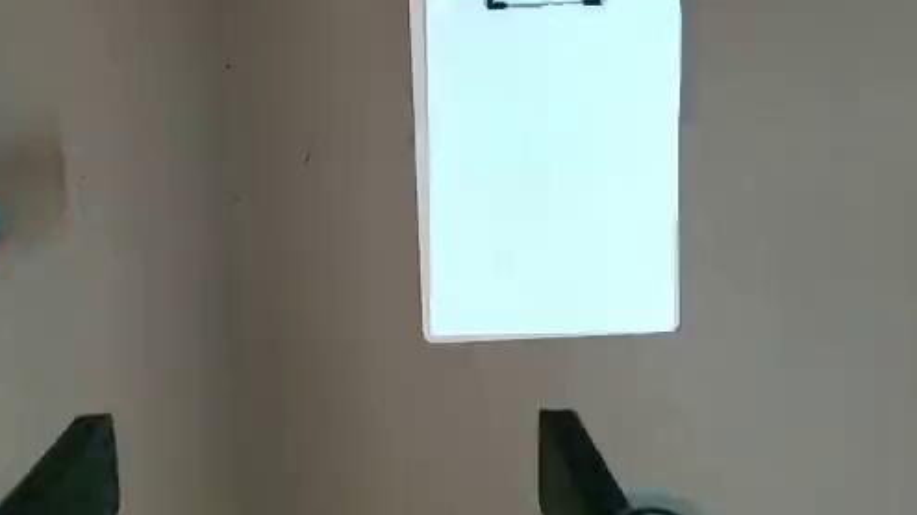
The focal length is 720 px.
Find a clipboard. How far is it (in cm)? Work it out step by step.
Position in the image: (545, 69)
Edge pixels: (415, 156), (676, 146)
Apparent size = sqrt((676 - 415)^2 + (156 - 146)^2) = 261 px
Real size: about 22.0 cm
Distance from the camera = focal length * real size / apparent size = 720 * 22.0 / 261 = 60.7 cm
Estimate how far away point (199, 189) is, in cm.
60.9
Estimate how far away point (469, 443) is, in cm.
62.9
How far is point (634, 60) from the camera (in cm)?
59.6
